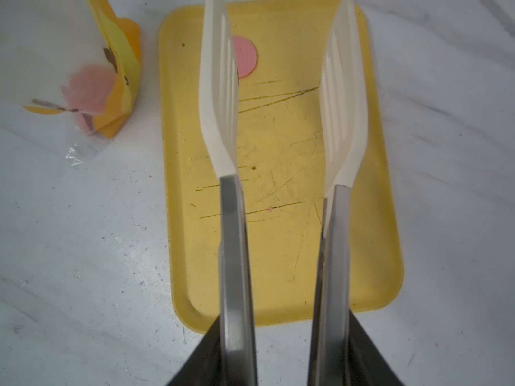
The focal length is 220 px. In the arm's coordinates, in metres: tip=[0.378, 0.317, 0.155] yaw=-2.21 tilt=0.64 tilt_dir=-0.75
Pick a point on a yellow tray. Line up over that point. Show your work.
Yellow tray: at (280, 267)
Going straight down, the gripper lands at: (276, 270)
Gap right in the image ≈ 0.004 m
Gap up in the image ≈ 0.002 m
Image right, in the arm's axes = (cos(yaw), sin(yaw)) = (cos(-2.21), sin(-2.21)) = (-0.597, -0.803)
Image up, in the arm's axes = (-sin(yaw), cos(yaw)) = (0.803, -0.597)
Move = gap right * image right + gap up * image up = 0.004 * (-0.597, -0.803) + 0.002 * (0.803, -0.597) = (-0.001, -0.004) m
Goal = tip + move = (0.378, 0.317) + (-0.001, -0.004) = (0.377, 0.313) m
Length of the move = sqrt((-0.001)^2 + (-0.004)^2) = 0.004 m
Lined up before moving (within 0.02 m)? 0.004 < 0.02, so yes
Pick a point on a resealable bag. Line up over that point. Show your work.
Resealable bag: at (85, 90)
Going straight down, the gripper lands at: (276, 270)
Gap right in the image ≈ -0.151 m
Gap up in the image ≈ 0.132 m
Image right, in the arm's axes = (cos(yaw), sin(yaw)) = (cos(-2.21), sin(-2.21)) = (-0.597, -0.803)
Image up, in the arm's axes = (-sin(yaw), cos(yaw)) = (0.803, -0.597)
Move = gap right * image right + gap up * image up = -0.151 * (-0.597, -0.803) + 0.132 * (0.803, -0.597) = (0.196, 0.042) m
Goal = tip + move = (0.378, 0.317) + (0.196, 0.042) = (0.574, 0.359) m
Length of the move = sqrt(0.196^2 + 0.042^2) = 0.200 m
Lined up before moving (within 0.02 m)? 0.200 >= 0.02, so no
